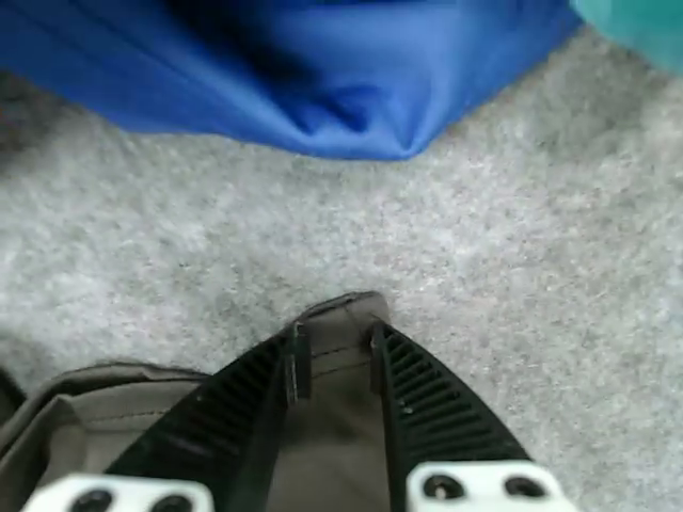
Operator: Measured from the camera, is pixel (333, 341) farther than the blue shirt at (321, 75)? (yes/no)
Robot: yes
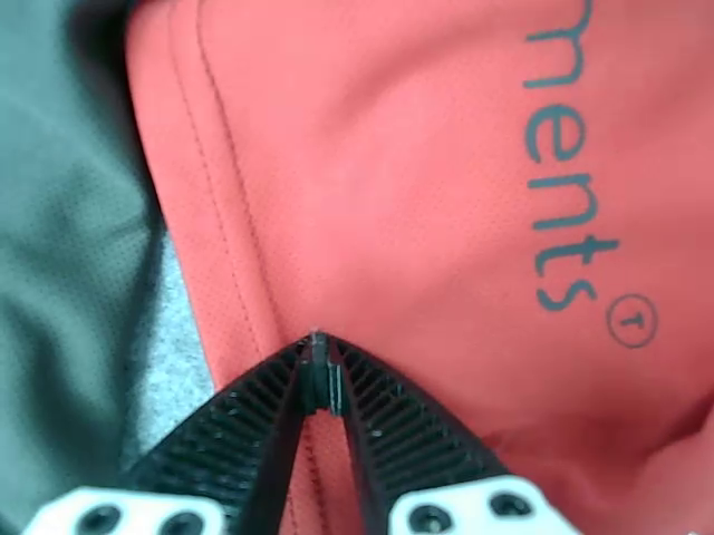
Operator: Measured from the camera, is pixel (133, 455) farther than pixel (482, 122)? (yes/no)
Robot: yes
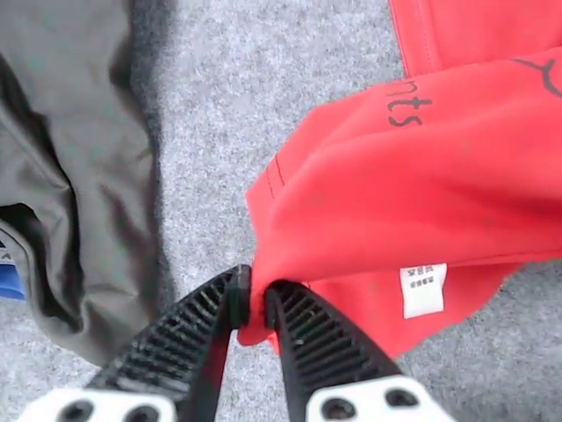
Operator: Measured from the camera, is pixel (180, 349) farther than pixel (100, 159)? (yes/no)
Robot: no
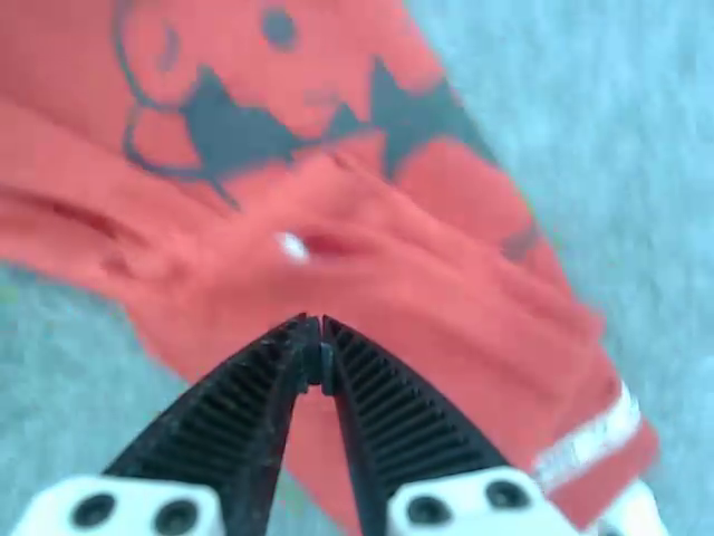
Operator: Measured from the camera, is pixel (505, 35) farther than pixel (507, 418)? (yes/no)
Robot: no
